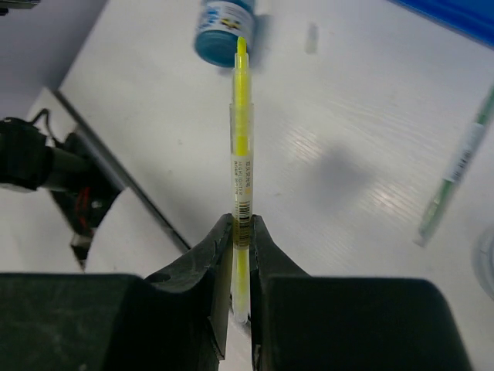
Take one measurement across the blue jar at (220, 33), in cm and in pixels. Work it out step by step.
Real size ≈ 6.4 cm
Opposite edges: (196, 33), (253, 33)
Size in pixels = 253 - 196 = 57 px
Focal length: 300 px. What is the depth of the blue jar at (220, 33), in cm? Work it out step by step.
Depth = focal length × real size / size in pixels = 300 × 6.4 / 57 = 33.7 cm
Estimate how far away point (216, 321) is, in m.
0.07
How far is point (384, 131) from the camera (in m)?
0.27
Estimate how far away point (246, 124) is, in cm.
12.2
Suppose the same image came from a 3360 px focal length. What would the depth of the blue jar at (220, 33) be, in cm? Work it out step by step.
Depth = focal length × real size / size in pixels = 3360 × 6.4 / 57 = 377.3 cm
